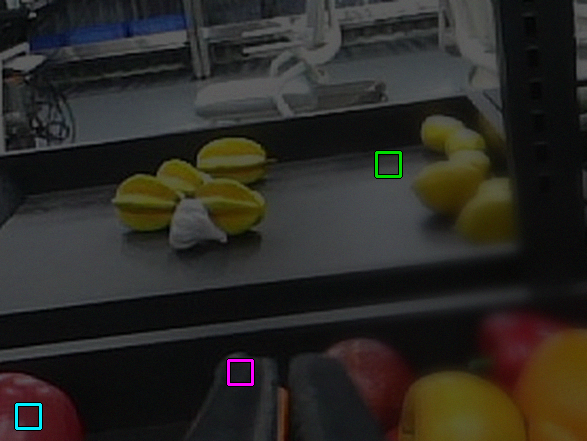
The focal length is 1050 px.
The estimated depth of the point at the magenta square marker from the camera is 0.114 m.
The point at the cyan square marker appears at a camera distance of 0.706 m.
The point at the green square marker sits 1.495 m from the camera.
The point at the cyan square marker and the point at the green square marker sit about 0.875 m from each other.
